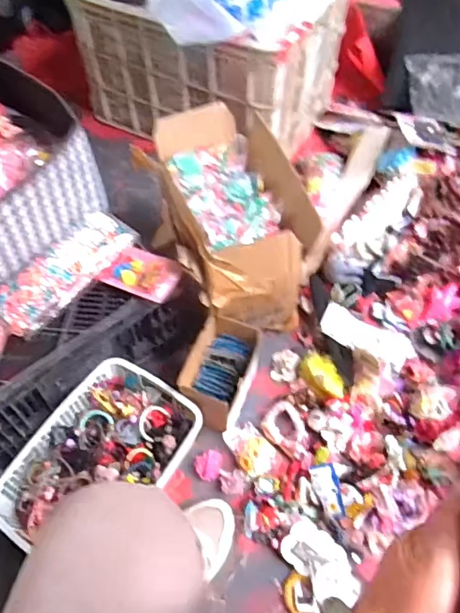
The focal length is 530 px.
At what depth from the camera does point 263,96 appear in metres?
1.02

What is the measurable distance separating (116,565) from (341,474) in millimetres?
532

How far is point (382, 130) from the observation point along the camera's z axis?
111.4cm

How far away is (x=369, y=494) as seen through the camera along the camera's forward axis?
75.7cm

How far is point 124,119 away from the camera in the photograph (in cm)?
125.9

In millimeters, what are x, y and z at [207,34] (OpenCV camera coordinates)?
(-40, -452, 914)

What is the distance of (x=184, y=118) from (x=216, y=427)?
522 mm

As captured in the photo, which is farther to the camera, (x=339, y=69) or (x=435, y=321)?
(x=339, y=69)

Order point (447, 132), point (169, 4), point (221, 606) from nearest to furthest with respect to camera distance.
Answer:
point (221, 606) → point (169, 4) → point (447, 132)

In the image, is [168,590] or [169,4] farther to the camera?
[169,4]

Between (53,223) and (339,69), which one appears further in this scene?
(339,69)

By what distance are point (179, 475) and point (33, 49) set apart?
4.185 ft

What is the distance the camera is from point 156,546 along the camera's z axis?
0.35 m

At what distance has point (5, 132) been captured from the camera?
0.82 m

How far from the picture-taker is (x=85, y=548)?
0.32m

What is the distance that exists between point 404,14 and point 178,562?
1.27 metres

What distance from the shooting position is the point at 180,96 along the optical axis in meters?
1.11

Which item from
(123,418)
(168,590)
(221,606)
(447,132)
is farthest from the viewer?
(447,132)

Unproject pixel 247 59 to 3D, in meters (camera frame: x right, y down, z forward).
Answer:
(0.030, -0.446, 0.995)

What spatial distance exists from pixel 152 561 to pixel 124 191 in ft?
3.20

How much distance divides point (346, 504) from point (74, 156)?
622mm

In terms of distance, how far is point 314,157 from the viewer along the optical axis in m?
1.21

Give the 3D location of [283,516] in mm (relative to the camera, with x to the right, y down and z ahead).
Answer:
(79, 312, 770)
